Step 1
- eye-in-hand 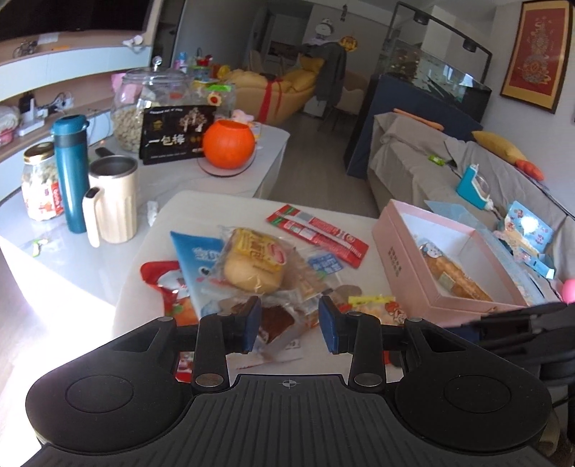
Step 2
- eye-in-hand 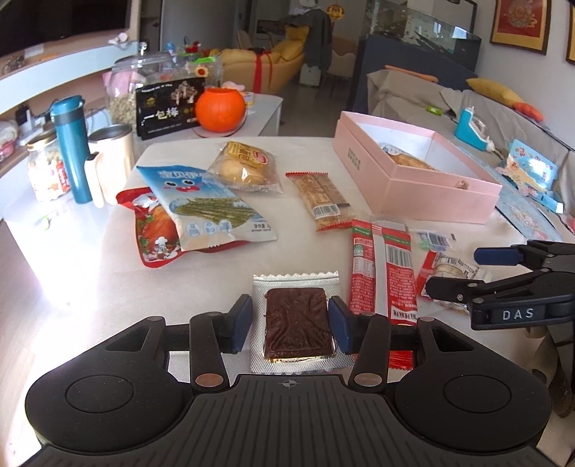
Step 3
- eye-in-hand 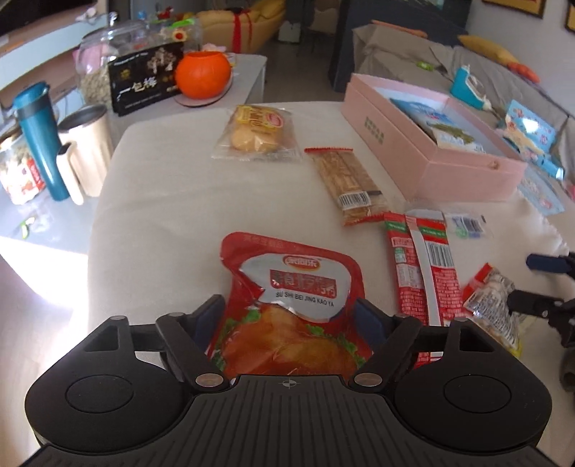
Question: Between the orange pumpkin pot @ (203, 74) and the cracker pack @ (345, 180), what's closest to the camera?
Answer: the cracker pack

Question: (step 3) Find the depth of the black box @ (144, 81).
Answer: 557 millimeters

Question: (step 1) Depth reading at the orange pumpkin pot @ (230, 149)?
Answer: 687 millimeters

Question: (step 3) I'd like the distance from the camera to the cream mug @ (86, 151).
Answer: 298 millimeters

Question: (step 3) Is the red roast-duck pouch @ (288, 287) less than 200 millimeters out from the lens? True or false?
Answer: true

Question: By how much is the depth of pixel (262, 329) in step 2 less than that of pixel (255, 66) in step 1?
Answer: 3486 millimeters

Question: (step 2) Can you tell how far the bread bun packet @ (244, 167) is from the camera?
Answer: 271 millimeters

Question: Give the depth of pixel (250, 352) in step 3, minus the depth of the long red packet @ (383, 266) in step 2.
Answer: -91 millimeters

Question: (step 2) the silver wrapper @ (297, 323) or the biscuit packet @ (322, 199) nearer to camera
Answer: the silver wrapper

